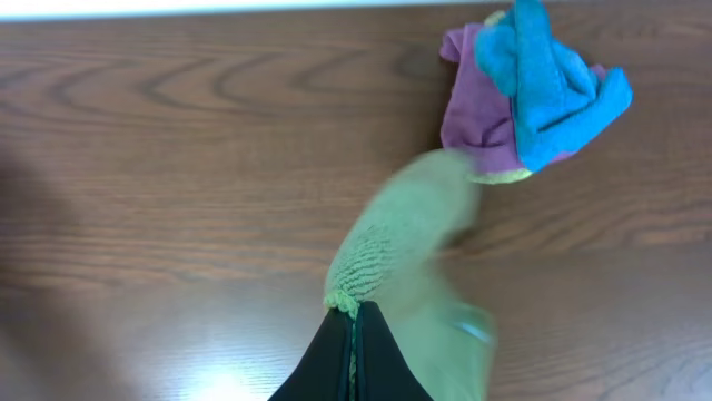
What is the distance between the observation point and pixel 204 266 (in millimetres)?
433

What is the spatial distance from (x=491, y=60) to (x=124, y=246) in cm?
47.1

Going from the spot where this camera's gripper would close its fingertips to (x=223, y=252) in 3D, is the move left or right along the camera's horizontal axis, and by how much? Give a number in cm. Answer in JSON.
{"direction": "left", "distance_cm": 15.7}

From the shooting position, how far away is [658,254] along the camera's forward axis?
0.453 metres

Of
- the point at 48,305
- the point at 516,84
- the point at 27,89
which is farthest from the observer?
the point at 27,89

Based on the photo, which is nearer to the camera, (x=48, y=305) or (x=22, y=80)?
(x=48, y=305)

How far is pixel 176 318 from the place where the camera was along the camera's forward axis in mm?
423

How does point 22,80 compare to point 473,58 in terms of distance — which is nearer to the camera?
point 473,58

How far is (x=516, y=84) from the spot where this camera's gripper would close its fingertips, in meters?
0.366

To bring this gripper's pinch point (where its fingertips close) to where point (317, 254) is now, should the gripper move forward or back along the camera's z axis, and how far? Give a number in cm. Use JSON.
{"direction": "forward", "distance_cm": 34.5}

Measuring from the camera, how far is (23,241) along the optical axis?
0.430 m

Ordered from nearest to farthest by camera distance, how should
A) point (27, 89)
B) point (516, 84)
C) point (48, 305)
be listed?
point (516, 84)
point (48, 305)
point (27, 89)

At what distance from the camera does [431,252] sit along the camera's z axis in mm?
444

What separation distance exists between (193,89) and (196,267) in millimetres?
227

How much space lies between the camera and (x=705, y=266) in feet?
1.487

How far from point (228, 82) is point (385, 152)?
0.223m

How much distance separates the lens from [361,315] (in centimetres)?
8.4

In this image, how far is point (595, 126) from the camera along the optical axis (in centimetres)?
37.6

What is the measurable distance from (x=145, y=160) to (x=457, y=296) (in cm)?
42.1

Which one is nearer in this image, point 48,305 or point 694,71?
point 48,305

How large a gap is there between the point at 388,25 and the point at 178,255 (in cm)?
40.3

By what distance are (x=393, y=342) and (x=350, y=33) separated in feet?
1.584

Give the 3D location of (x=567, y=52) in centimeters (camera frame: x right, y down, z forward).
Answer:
(22.4, -15.2, 37.2)

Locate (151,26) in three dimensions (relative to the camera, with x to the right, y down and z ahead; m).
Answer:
(-0.268, -0.230, 0.476)

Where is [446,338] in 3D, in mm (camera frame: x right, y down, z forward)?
(110, 163, 422)

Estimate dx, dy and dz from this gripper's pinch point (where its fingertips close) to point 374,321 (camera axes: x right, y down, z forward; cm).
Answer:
(0.5, -0.7, -1.4)

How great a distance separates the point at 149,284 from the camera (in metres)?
0.427
